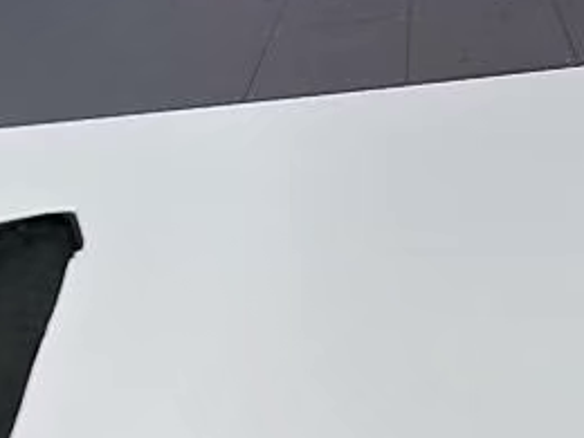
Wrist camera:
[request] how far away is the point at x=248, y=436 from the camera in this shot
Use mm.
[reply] Approximately 302mm.
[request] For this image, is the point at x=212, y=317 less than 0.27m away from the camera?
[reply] nope
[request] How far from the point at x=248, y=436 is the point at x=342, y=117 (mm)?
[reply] That's roughly 259mm.
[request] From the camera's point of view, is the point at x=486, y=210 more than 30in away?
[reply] nope
